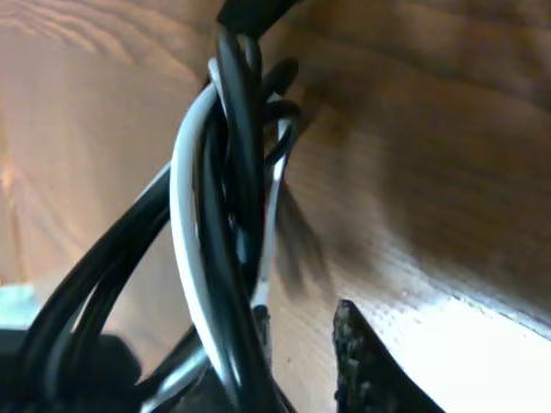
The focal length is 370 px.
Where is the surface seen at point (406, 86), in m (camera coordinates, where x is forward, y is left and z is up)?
(0.099, -0.036, 0.033)

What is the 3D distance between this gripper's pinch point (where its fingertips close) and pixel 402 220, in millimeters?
46

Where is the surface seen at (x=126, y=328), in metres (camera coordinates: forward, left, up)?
(0.319, 0.125, -0.103)

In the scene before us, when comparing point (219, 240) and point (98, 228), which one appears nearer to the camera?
point (219, 240)

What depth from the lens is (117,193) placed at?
11.08 inches

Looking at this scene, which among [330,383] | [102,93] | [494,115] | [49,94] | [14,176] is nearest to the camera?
[330,383]

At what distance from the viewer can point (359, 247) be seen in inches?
4.75

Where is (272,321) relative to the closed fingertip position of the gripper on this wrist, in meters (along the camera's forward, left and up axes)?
(0.069, 0.006, -0.016)

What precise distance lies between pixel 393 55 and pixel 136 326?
28.2 cm

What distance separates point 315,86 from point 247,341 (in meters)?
0.085

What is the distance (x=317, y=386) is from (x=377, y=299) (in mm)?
54

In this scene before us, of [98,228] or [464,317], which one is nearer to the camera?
[464,317]

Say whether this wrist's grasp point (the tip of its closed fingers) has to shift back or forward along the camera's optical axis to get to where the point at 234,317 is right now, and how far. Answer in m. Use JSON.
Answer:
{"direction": "back", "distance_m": 0.021}

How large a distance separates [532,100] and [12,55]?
1.918 feet

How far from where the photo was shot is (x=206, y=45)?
0.545 ft

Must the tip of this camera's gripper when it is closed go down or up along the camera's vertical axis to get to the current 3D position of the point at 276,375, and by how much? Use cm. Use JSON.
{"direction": "down", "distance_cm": 4.3}

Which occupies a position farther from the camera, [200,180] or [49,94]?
[49,94]

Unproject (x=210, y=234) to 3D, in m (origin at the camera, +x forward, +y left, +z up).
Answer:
(0.078, 0.013, -0.006)

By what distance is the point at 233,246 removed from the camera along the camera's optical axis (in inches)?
3.17

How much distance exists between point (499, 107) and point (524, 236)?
0.101ft

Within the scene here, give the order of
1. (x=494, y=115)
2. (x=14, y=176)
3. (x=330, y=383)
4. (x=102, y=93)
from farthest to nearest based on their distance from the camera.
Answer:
(x=14, y=176), (x=102, y=93), (x=494, y=115), (x=330, y=383)

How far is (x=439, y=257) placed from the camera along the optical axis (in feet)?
0.330

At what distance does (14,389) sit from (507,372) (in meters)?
0.110

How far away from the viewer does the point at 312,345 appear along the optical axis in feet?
0.481

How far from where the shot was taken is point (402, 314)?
11.3cm

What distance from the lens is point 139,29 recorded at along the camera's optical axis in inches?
8.31

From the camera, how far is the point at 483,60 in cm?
8.4
